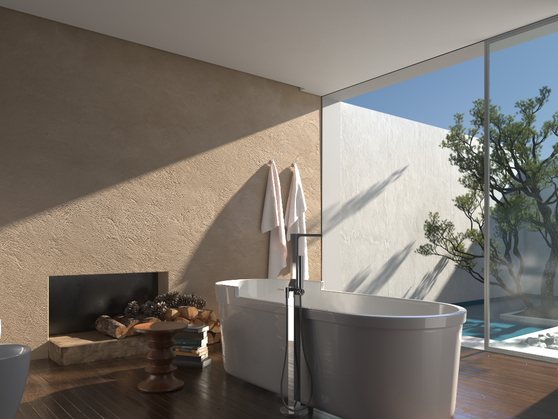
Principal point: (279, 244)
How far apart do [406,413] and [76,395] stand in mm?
2174

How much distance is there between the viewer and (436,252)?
745 centimetres

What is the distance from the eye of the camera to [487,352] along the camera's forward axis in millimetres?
4573

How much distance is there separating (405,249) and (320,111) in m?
2.60

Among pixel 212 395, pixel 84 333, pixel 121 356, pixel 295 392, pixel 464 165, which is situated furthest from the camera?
pixel 464 165

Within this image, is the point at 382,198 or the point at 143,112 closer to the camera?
the point at 143,112

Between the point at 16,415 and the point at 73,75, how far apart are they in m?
3.06

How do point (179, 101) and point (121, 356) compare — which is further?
point (179, 101)

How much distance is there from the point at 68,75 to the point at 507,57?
4074 mm

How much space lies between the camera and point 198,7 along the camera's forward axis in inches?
158

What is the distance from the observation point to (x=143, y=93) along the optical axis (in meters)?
4.88

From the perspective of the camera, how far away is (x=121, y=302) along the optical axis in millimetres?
4983

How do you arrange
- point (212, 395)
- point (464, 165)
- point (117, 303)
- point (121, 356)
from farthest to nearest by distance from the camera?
point (464, 165) > point (117, 303) > point (121, 356) > point (212, 395)

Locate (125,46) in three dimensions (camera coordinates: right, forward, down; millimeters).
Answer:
(-1523, 4769, -1956)

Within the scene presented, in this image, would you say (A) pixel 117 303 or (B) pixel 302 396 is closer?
(B) pixel 302 396

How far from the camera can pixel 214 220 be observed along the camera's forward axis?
5.41 m

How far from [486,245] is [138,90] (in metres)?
3.76

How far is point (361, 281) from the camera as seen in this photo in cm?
694

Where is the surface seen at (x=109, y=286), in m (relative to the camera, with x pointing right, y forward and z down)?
(-1.73, 4.91, 0.43)

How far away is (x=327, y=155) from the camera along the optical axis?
650 cm

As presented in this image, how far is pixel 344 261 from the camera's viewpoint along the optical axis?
6712mm

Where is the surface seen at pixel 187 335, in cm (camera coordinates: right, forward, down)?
(-76, 401, 76)

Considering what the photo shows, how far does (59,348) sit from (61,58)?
260 centimetres
